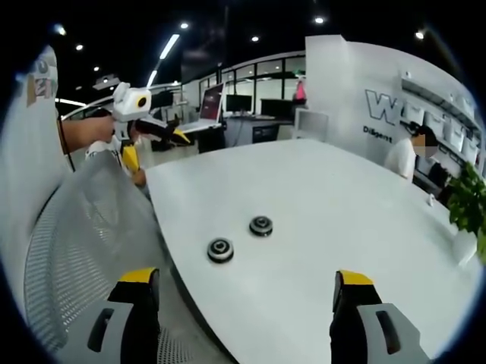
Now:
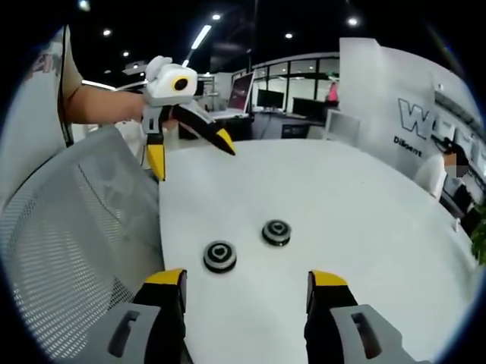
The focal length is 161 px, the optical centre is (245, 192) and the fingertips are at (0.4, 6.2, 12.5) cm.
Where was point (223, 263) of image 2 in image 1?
[224, 254]
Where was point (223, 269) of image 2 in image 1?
[224, 260]
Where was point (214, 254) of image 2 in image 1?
[216, 248]
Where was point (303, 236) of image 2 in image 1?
[285, 227]
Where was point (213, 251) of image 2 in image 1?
[215, 246]
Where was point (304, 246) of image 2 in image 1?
[288, 235]
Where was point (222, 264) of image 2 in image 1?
[223, 255]
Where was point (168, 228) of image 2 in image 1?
[170, 232]
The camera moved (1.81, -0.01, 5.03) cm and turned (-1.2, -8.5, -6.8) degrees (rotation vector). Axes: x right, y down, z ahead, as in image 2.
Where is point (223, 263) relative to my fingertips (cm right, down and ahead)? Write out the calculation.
Same point in image 1: (224, 254)
Lens distortion: small
Without the rotation = (224, 254) rotated by (1.2, 8.5, 6.8) degrees = (241, 248)
Shift in x = 241 - 223 = 18 px
Pixels from centre = 241 - 245 = -4 px
Depth = (focal length × move right - pixels from centre × move ahead) / shift = (161 × 1.81 - (-4) × 5.03) / 18 = (291.41 - (-20.12)) / 18 = 311.53 / 18 = 17.3 cm
Right of the camera ≈ -2.5 cm
Down from the camera ≈ 8.2 cm
Offset = (right, down, depth) - fingertips = (-2.5, 8.2, 17.3) - (0.4, 6.2, 12.5) = (-2.9, 2.0, 4.8) cm
If I closed now, would that point be between the fingertips? no
